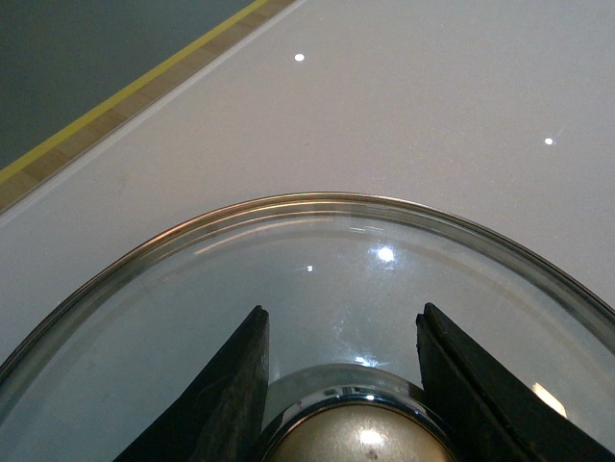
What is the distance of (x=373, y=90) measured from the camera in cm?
24.5

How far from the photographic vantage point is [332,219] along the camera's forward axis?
18.1cm

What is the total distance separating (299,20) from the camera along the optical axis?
29.6 centimetres

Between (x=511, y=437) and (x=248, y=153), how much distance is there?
184 millimetres

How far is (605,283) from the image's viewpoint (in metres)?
0.161

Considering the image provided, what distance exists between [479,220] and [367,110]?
0.321ft

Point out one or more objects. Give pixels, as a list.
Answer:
- clear glass lid (317, 250)

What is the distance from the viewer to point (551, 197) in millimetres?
192

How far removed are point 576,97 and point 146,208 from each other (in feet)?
0.864

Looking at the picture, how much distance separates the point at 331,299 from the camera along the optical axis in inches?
6.53

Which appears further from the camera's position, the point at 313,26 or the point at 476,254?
the point at 313,26

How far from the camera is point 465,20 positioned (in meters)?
0.294

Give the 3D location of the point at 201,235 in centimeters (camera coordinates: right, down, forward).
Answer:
(-4.7, -0.1, 17.2)

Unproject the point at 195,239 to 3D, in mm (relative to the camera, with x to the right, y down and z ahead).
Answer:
(-50, 1, 171)

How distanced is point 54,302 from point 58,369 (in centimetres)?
3.1

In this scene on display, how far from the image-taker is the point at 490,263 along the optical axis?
165 mm

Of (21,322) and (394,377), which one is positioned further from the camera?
(21,322)

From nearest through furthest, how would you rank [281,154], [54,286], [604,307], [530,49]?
1. [604,307]
2. [54,286]
3. [281,154]
4. [530,49]
